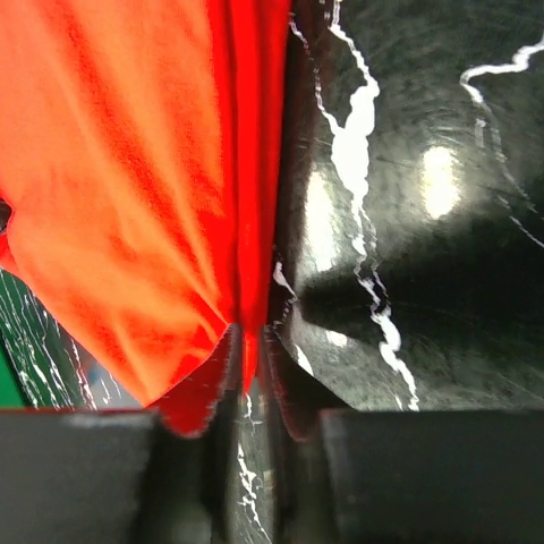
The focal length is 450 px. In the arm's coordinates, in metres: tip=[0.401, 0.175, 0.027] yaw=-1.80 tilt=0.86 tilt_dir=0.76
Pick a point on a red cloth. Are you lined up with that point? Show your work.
Red cloth: pixel (120, 119)
Where the gripper would land, going straight down: (261, 328)
Offset right in the image ≈ -0.065 m
Offset up in the image ≈ 0.064 m
Image right, in the arm's axes = (cos(yaw), sin(yaw)) = (cos(-1.80), sin(-1.80)) = (-0.227, -0.974)
Image up, in the arm's axes = (-sin(yaw), cos(yaw)) = (0.974, -0.227)
Move = offset right × image right + offset up × image up = -0.065 × (-0.227, -0.974) + 0.064 × (0.974, -0.227) = (0.077, 0.049) m
New position = tip + move = (0.401, 0.175) + (0.077, 0.049) = (0.478, 0.224) m
Length of the move = √(0.077² + 0.049²) = 0.091 m
Lined up (within 0.02 m)? 0.091 ≥ 0.02, so no
